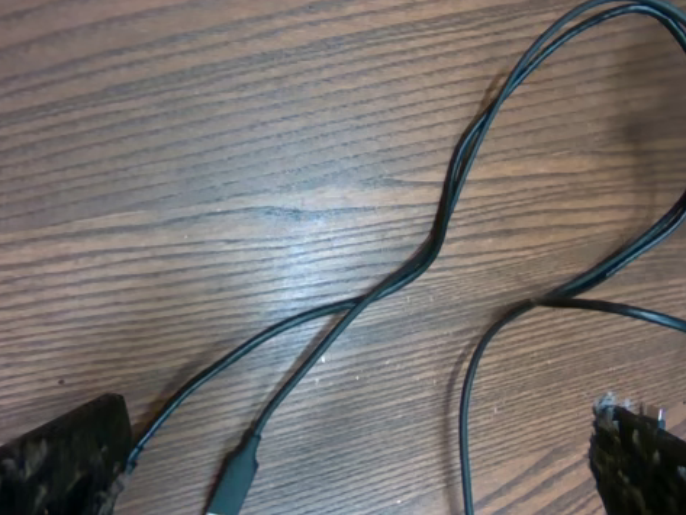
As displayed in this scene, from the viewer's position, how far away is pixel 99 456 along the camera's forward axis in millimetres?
86

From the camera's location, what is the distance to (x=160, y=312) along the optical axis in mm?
217

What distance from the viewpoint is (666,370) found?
275 mm

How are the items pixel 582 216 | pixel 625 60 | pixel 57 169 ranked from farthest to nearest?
pixel 625 60 > pixel 582 216 > pixel 57 169

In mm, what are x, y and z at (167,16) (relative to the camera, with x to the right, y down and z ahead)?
(-85, -118, 233)

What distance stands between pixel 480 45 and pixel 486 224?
0.351ft

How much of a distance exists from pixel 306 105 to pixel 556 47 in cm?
16.5

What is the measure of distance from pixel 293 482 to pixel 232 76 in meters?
0.198

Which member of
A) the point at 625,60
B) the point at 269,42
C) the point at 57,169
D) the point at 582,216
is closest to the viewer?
the point at 57,169

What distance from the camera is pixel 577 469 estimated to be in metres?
0.254

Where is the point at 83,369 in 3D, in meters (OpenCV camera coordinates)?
(-0.111, 0.048, 0.207)

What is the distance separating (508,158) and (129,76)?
20.2cm

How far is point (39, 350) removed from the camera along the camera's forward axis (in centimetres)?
20.4

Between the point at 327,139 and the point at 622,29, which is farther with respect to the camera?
the point at 622,29

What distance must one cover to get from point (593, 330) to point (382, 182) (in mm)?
151

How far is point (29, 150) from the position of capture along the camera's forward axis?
21.3 cm

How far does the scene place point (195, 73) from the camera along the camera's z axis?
23.3cm

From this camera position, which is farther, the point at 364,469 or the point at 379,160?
the point at 379,160

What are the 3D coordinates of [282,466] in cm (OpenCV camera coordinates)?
(-2.8, 9.7, 22.0)

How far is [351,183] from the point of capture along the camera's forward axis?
0.244m

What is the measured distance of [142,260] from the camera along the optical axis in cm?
21.8

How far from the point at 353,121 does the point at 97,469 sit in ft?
0.663

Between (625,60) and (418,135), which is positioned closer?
(418,135)
